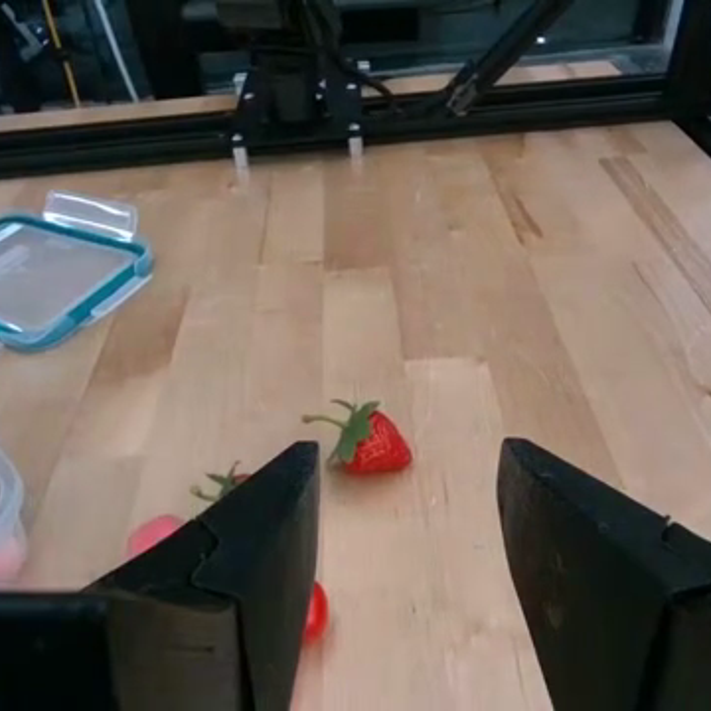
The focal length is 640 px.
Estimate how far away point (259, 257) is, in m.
0.468
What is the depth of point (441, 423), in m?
0.335
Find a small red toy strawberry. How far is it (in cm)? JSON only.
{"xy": [374, 453], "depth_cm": 30.2}
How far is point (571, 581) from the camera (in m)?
0.077
